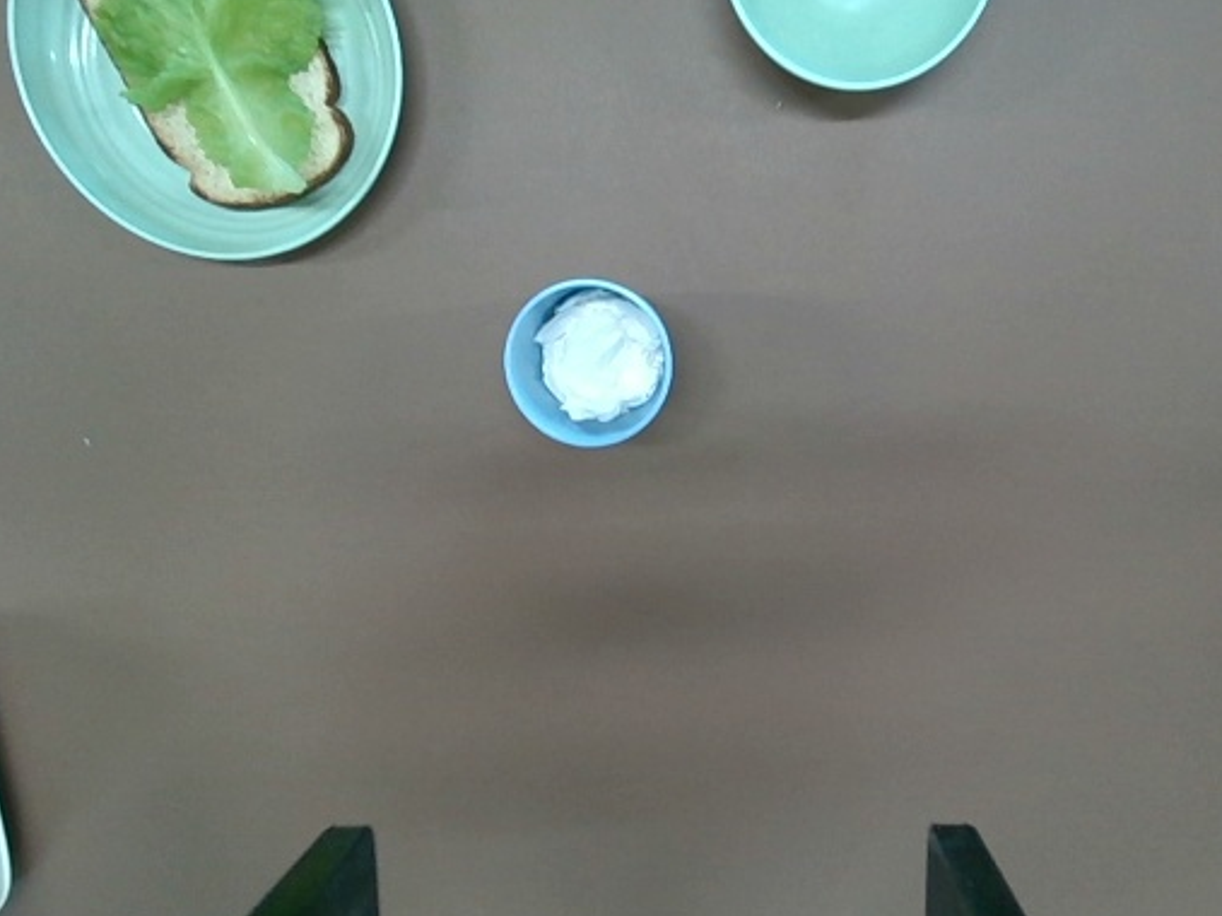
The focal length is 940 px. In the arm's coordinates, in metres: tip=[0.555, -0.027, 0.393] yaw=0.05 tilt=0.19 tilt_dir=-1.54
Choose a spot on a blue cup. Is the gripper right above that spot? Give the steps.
Blue cup: at (538, 403)
Where the gripper would land: (697, 413)
Offset right in the picture ≈ -0.079 m
Offset up in the picture ≈ 0.021 m
Picture right, in the arm's axes = (cos(yaw), sin(yaw)) = (cos(0.05), sin(0.05)) = (0.999, 0.050)
Picture up, in the arm's axes = (-sin(yaw), cos(yaw)) = (-0.050, 0.999)
Move = offset right × picture right + offset up × picture up = -0.079 × (0.999, 0.050) + 0.021 × (-0.050, 0.999) = (-0.080, 0.017) m
New position = tip + move = (0.555, -0.027) + (-0.080, 0.017) = (0.475, -0.010) m
Distance to move = √((-0.080)² + 0.017²) = 0.082 m
Lined up (within 0.02 m)? 0.082 ≥ 0.02, so no
